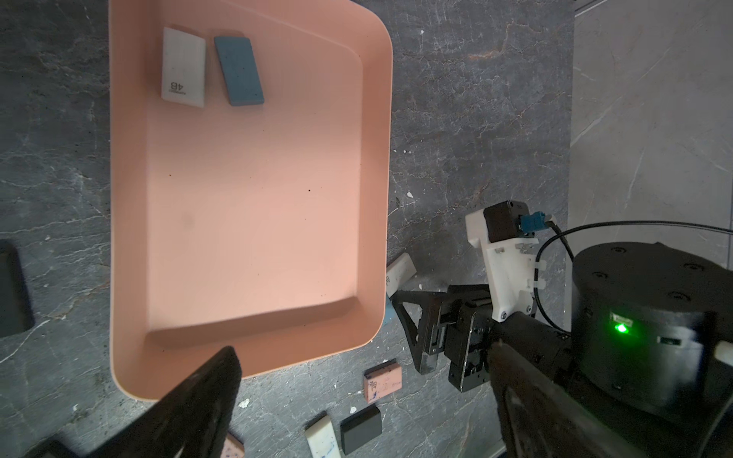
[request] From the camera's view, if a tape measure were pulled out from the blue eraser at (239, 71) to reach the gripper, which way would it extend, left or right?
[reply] Right
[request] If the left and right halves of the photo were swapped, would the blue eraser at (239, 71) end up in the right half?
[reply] Yes
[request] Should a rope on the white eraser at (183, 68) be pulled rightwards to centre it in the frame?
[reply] Yes
